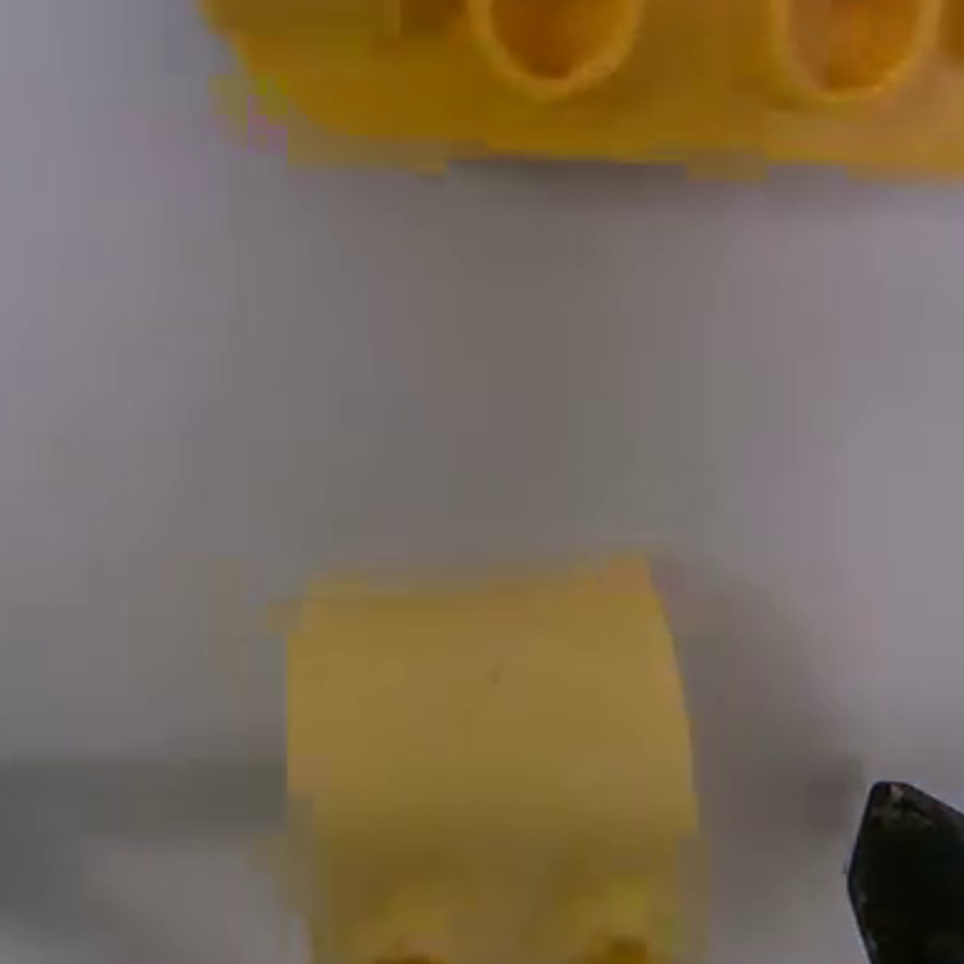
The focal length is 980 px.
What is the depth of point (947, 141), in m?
0.059
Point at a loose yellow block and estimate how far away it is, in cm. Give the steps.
Location: (490, 713)
Edges: (291, 830), (698, 814)
Span in pixels = sqrt((698 - 291)**2 + (830 - 814)**2) = 407 px
Real span ~ 3.1 cm
Distance from the camera = focal length * real span / span in pixels = 980 * 3.1 / 407 = 7.5 cm
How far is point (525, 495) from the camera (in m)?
0.086
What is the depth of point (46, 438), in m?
0.084
